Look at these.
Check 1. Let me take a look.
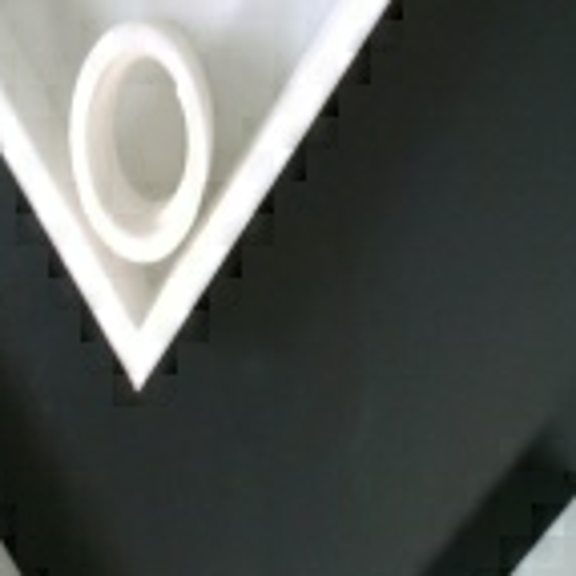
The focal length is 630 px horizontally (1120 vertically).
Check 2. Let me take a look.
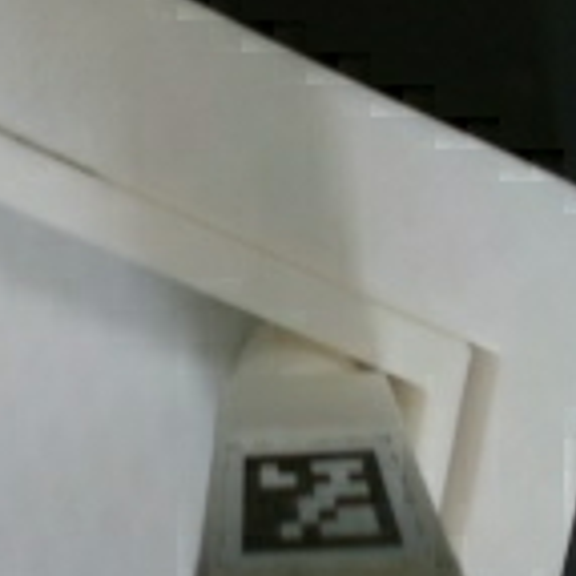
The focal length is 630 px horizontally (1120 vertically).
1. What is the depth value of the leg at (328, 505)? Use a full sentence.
Measured from the camera, the leg at (328, 505) is 7.9 cm away.
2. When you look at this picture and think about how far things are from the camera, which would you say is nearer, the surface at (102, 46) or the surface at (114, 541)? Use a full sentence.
Comparing how far the surface at (102, 46) and the surface at (114, 541) are from the camera, the nearer is the surface at (102, 46).
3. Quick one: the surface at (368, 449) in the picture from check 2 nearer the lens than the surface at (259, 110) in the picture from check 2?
Yep
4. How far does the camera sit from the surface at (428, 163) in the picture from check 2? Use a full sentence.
Along the camera's viewing axis, the surface at (428, 163) in the picture from check 2 is 11.6 cm out.
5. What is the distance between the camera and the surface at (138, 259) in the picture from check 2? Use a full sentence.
The surface at (138, 259) in the picture from check 2 has a depth from the camera of 11.6 cm.
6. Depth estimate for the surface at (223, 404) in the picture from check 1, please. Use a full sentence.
The camera is separated from the surface at (223, 404) in the picture from check 1 by 19.2 cm.
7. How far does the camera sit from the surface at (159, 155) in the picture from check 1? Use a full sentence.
Judging by eye, the surface at (159, 155) in the picture from check 1 is 17.7 cm from the camera.
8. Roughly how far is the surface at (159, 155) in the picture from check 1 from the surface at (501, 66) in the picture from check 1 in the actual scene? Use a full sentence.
The surface at (159, 155) in the picture from check 1 and the surface at (501, 66) in the picture from check 1 sit about 9.7 cm from each other.
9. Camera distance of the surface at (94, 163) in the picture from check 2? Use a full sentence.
The depth of the surface at (94, 163) in the picture from check 2 is 11.4 cm.
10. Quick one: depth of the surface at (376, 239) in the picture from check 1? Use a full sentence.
The surface at (376, 239) in the picture from check 1 sits 18.7 cm from the camera.
